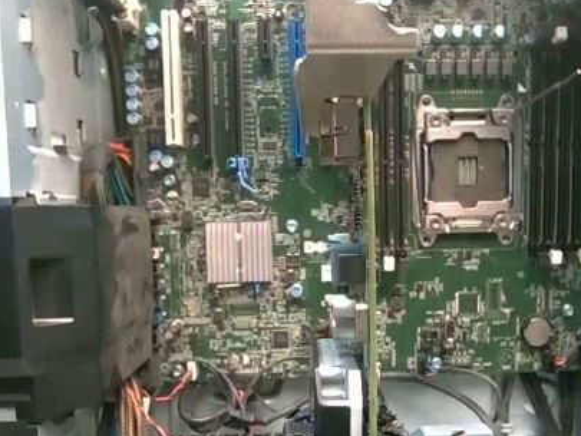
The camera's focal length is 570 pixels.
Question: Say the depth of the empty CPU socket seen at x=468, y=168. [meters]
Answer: It's about 0.385 meters away.

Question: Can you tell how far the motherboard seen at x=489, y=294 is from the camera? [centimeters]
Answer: Maybe 38.9 centimeters.

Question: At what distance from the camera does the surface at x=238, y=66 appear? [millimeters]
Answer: Its depth is about 384 millimeters.

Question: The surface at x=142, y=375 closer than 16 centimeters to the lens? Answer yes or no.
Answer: no

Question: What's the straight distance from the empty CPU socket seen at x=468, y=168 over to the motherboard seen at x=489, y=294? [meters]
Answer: 0.090 meters

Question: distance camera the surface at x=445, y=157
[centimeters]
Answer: Depth: 38.5 centimeters.

